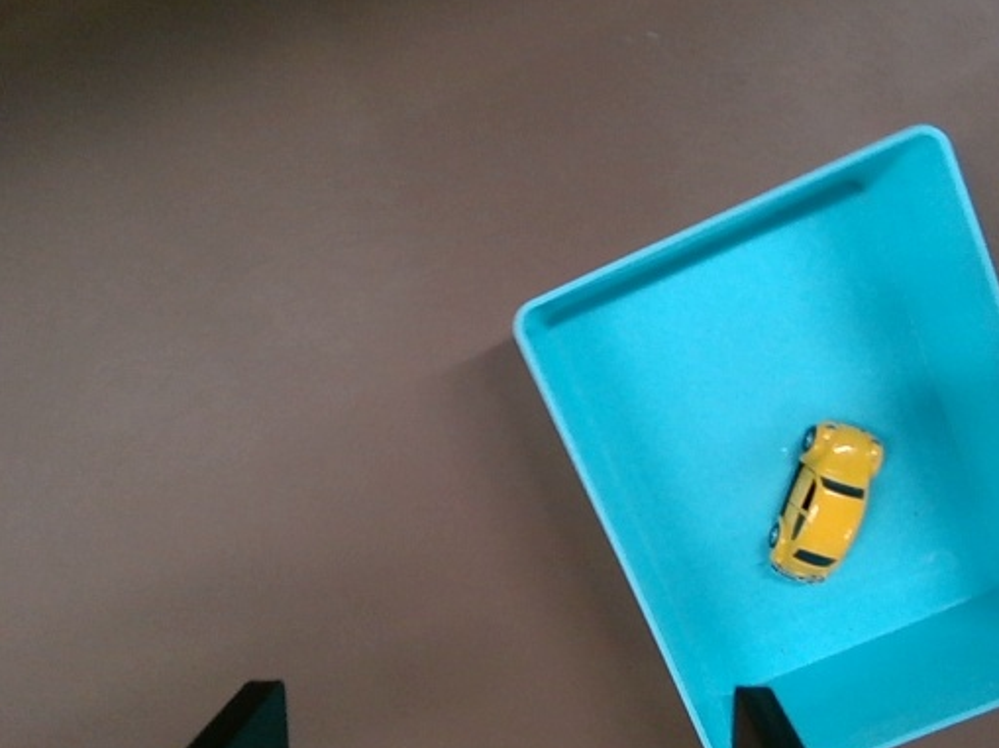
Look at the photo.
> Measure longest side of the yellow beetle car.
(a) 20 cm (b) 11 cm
b
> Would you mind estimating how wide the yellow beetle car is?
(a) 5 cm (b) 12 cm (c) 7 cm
a
